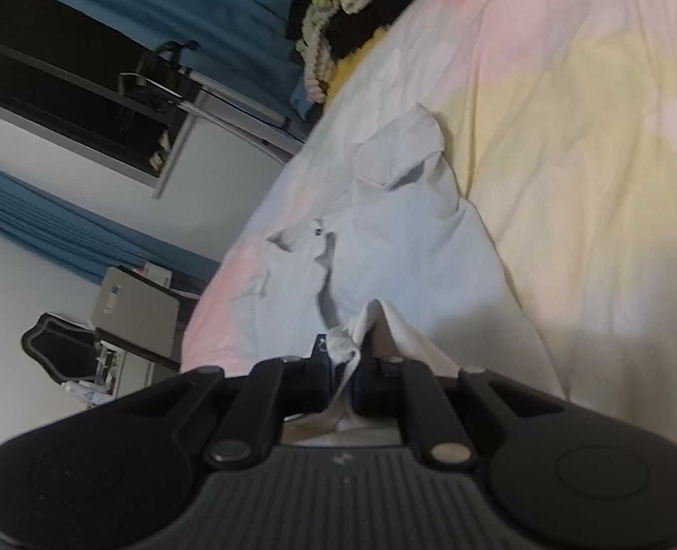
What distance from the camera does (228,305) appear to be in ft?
1.91

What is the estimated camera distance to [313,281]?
43.1cm

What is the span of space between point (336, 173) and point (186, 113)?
4.616ft

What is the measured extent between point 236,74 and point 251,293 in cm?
112.0

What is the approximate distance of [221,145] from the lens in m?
1.62

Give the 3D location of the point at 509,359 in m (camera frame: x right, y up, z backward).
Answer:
(0.103, -0.052, -0.206)

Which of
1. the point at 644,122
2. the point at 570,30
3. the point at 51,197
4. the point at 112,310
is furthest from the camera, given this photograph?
the point at 51,197

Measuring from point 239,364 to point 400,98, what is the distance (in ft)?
1.47

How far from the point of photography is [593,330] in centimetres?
17.1

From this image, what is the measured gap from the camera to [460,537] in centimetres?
4.2

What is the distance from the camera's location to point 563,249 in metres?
0.20

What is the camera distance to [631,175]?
0.572 ft

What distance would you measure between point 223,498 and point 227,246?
208.0 cm

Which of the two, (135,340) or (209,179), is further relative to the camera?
(209,179)

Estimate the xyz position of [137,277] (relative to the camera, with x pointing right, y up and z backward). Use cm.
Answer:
(-81.7, -1.7, -137.2)

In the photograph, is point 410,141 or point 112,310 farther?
point 112,310

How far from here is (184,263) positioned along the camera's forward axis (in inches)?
77.59

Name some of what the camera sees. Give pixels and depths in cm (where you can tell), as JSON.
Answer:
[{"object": "window", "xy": [73, 76]}, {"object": "chair", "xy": [114, 322], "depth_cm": 117.7}]
